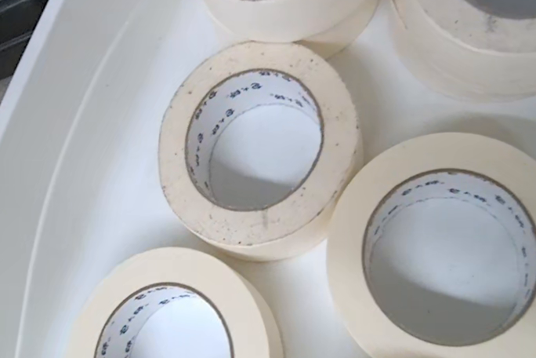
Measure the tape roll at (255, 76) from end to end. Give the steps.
Physical size: about 11.6 cm
Edge pixels: (212, 243), (305, 47)
Apparent size = sqrt((305 - 212)^2 + (243 - 47)^2) = 217 px
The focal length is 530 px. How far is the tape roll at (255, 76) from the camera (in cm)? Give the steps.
Depth = focal length * physical size / apparent size = 530 * 11.6 / 217 = 28.3 cm
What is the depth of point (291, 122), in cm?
33.0
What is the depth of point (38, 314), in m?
0.319
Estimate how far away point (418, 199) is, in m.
0.291
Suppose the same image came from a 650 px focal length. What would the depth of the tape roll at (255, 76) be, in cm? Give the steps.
Depth = focal length * physical size / apparent size = 650 * 11.6 / 217 = 34.7 cm
